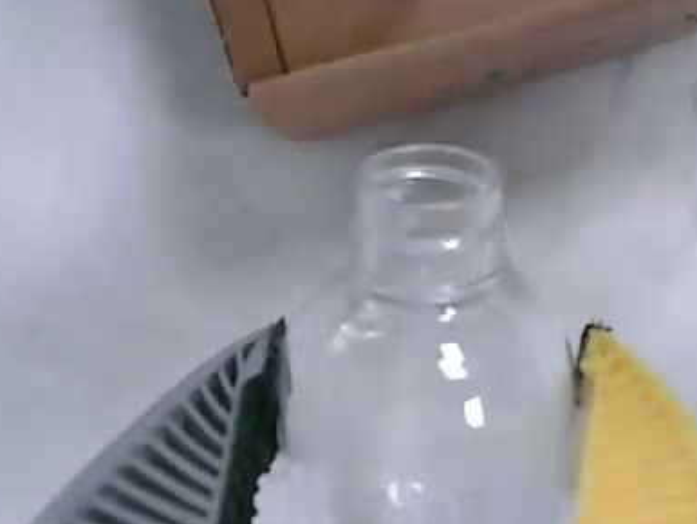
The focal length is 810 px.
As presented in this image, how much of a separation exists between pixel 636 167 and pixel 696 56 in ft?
0.097

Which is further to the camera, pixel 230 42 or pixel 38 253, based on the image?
pixel 38 253

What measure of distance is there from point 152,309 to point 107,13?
0.248ft

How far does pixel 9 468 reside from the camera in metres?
0.211

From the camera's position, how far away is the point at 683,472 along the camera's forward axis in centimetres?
9.6

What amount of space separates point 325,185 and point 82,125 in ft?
0.210

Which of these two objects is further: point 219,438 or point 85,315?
point 85,315

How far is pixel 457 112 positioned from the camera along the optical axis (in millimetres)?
197

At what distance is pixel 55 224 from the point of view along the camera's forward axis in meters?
0.209

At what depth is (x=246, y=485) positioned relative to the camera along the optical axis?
10.2 cm

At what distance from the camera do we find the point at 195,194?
20.5 centimetres

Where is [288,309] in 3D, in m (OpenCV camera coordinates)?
(-0.015, 0.012, 0.202)

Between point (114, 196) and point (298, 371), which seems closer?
point (298, 371)

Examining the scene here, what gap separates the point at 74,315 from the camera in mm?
209

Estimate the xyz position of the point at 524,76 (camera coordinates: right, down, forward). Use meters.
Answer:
(0.040, -0.042, 0.182)

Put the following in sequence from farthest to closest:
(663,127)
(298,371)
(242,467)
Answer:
(663,127)
(298,371)
(242,467)

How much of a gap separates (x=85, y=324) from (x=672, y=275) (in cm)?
14.4

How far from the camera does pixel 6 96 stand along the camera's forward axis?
210 mm

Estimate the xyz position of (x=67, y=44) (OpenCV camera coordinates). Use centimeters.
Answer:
(-7.1, -5.5, 20.8)

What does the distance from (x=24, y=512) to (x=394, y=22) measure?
152mm

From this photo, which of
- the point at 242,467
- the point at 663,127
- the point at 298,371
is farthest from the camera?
the point at 663,127

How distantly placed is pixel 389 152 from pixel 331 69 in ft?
0.185

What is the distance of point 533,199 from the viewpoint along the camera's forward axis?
19.4cm
